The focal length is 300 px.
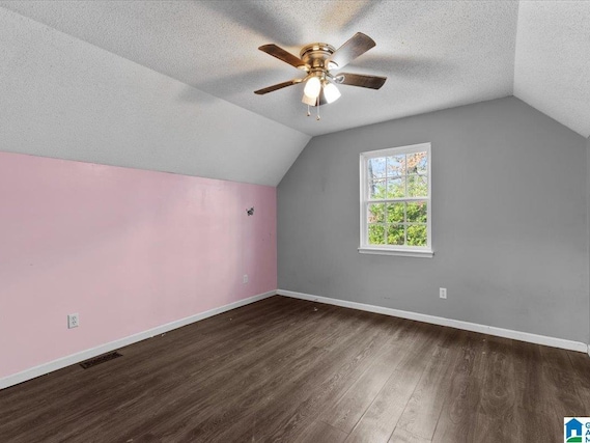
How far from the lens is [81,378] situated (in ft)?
8.05

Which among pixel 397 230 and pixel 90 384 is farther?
pixel 397 230

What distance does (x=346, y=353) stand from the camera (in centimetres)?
281

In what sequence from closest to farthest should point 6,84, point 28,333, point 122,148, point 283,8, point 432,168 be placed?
point 283,8 → point 6,84 → point 28,333 → point 122,148 → point 432,168

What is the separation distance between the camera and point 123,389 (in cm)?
227

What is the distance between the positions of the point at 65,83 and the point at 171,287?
225cm

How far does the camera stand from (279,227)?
4996 millimetres

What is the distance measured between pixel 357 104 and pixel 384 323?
256cm

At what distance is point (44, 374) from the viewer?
253 cm

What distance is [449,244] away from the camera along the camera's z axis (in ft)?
11.2

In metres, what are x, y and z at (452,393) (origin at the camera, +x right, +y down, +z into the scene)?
(1.14, 1.24, 2.13)

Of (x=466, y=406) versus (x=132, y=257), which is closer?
(x=466, y=406)

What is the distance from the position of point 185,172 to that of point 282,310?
224cm

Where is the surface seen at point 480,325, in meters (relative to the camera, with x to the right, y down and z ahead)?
(2.02, 1.13, 3.21)

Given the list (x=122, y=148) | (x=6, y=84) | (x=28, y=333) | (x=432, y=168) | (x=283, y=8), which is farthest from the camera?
(x=432, y=168)

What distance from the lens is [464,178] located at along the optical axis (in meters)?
3.32

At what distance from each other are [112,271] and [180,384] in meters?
1.41

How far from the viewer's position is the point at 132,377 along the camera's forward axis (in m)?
2.45

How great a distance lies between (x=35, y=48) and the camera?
1.98 m

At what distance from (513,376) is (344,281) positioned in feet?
7.23

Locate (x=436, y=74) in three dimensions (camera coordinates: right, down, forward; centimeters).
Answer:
(122, -128, 256)

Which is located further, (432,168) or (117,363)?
(432,168)

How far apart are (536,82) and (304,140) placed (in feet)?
9.18
